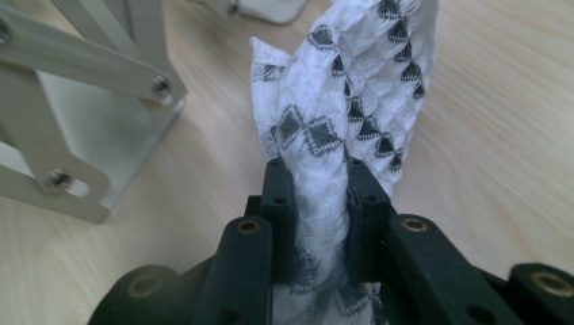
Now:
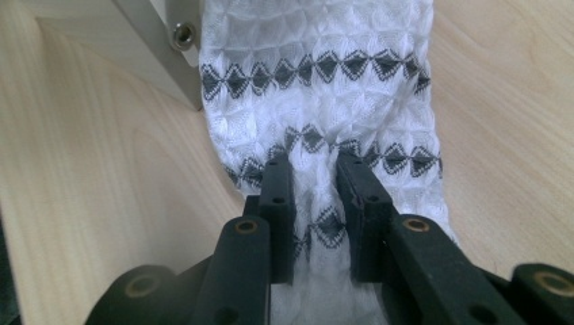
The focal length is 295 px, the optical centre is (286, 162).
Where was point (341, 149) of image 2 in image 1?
moved
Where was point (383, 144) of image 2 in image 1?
hidden
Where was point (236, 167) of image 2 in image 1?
hidden
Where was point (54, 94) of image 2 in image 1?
out of view
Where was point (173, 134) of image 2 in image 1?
[75, 250]
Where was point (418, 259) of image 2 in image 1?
on the gripper
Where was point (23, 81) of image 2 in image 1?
out of view
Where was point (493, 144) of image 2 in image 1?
hidden
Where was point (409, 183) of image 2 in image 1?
hidden
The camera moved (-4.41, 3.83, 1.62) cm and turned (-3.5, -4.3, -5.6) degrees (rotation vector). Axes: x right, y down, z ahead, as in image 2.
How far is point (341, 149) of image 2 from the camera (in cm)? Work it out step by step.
Same point in image 1: it moved, so can't triangulate
Estimated depth ≈ 9.9 cm
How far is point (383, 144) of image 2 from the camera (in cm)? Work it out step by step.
Same point in image 1: hidden, so can't triangulate
Estimated depth ≈ 10.1 cm
